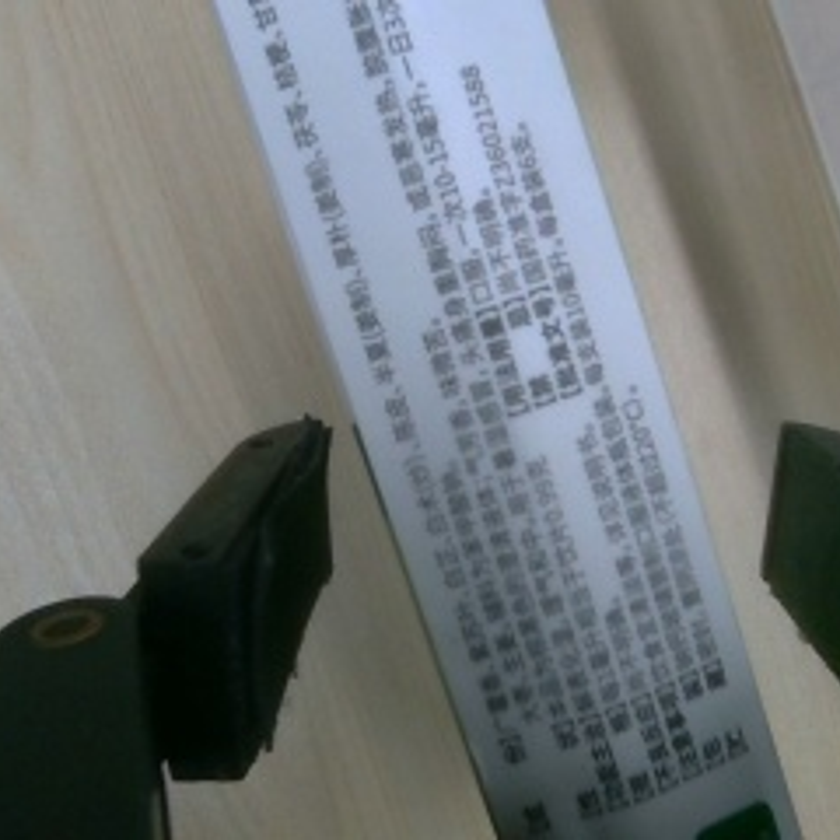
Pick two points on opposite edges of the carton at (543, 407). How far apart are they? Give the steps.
Real span ≈ 2.6 cm
Opposite edges: (368, 464), (661, 369)
Span in the image = √((661 - 368)² + (464 - 369)²) = 308 px
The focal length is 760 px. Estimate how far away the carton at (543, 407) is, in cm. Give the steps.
Depth = focal length × real span / span in the image = 760 × 2.6 / 308 = 6.4 cm
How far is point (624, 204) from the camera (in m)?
0.16
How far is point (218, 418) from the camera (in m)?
0.16
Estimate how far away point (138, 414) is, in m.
0.15
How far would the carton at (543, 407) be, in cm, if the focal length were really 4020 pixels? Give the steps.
Depth = focal length × real span / span in the image = 4020 × 2.6 / 308 = 33.9 cm
